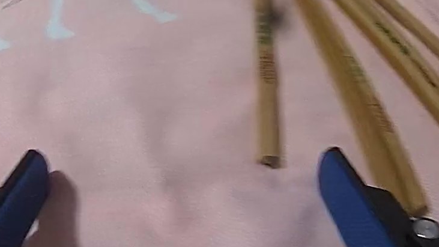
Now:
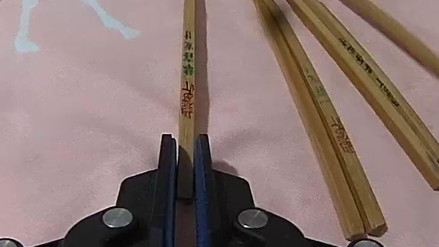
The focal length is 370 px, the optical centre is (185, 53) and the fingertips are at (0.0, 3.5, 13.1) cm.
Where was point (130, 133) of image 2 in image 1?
[169, 115]
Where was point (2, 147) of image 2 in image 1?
[32, 129]
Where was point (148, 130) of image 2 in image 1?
[188, 112]
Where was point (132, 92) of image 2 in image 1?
[170, 75]
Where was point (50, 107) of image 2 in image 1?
[85, 90]
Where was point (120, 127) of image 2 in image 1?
[158, 110]
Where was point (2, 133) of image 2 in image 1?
[33, 116]
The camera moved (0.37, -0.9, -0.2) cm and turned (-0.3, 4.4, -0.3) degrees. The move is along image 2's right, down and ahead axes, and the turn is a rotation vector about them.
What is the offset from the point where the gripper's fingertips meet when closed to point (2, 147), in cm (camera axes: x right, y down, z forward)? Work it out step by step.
Match in image 1: (32, 129)
Lens distortion: too large to triangulate
Depth: about 13.1 cm
Right of the camera: about -7.3 cm
Down from the camera: about 3.7 cm
Offset = (right, down, depth) - fingertips = (-7.3, 3.7, 13.1) - (0.0, 3.5, 13.1) = (-7.3, 0.2, 0.0) cm
Would the fingertips close on that exact spot? no
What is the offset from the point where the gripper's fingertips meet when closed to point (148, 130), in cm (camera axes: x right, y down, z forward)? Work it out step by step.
Match in image 1: (188, 112)
Lens distortion: too large to triangulate
Depth: about 14.1 cm
Right of the camera = (x - centre x) * depth / focal length = (148 - 185) * 14.1 / 370 = -1.4 cm
Down from the camera = (y - centre y) * depth / focal length = (130 - 53) * 14.1 / 370 = 2.9 cm
Offset = (right, down, depth) - fingertips = (-1.4, 2.9, 14.1) - (0.0, 3.5, 13.1) = (-1.4, -0.6, 1.0) cm
Would the fingertips close on that exact spot? maybe
